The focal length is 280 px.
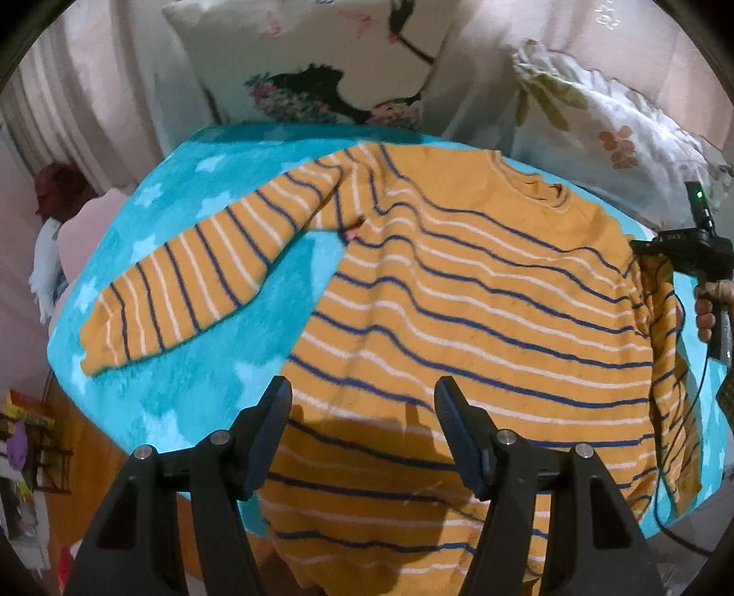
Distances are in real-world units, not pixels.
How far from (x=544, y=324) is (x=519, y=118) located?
31.1 centimetres

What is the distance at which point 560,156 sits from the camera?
0.304m

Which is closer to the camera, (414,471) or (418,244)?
(414,471)

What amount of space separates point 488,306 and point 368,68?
299mm

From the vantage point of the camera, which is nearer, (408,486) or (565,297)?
(408,486)

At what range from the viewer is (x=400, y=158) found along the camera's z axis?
295mm

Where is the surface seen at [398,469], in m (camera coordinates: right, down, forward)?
(0.022, 0.099, 0.150)

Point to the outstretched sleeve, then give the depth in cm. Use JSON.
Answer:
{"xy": [193, 279], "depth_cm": 23.5}

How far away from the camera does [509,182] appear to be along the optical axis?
0.294m

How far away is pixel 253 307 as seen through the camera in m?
0.230

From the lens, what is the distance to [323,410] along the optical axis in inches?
7.03

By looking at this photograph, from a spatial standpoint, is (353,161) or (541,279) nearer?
(541,279)

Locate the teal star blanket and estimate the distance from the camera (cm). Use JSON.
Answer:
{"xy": [193, 357], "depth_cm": 20.8}

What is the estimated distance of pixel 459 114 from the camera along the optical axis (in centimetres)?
35.5

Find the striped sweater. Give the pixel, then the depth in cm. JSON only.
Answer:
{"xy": [459, 294], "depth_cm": 22.1}

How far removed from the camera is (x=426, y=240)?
0.791ft

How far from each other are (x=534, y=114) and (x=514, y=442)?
420 mm

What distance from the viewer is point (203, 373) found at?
0.201 m

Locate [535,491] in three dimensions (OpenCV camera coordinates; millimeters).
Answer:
(42, 45, 48)

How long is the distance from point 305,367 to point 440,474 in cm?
11.6

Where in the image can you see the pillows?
[321,59]
